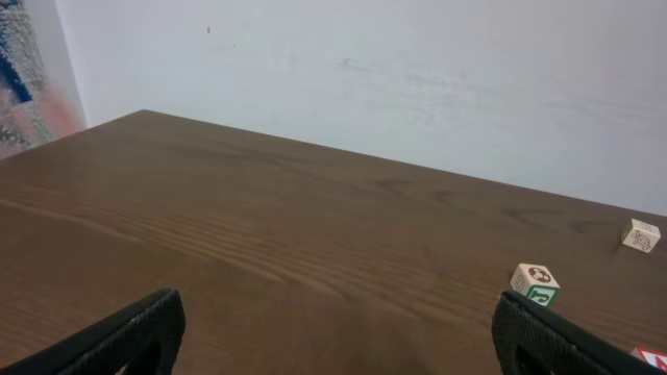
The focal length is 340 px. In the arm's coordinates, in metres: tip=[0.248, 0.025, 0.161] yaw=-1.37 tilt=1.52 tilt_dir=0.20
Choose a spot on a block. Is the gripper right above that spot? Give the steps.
Block: pixel (534, 282)
Spot straight below the gripper: below the image
Gap right in the image: about 0.212 m
Gap up in the image: about 0.175 m
Image right, in the arm's axes = (cos(yaw), sin(yaw)) = (cos(-1.37), sin(-1.37)) = (0.199, -0.980)
Image up, in the arm's axes = (-sin(yaw), cos(yaw)) = (0.980, 0.199)
Move = gap right * image right + gap up * image up = 0.212 * (0.199, -0.980) + 0.175 * (0.980, 0.199) = (0.214, -0.173) m
Goal = tip + move = (0.248, 0.025) + (0.214, -0.173) = (0.462, -0.148) m
Length of the move = sqrt(0.214^2 + (-0.173)^2) = 0.275 m
Lined up (within 0.02 m)? 0.275 >= 0.02, so no
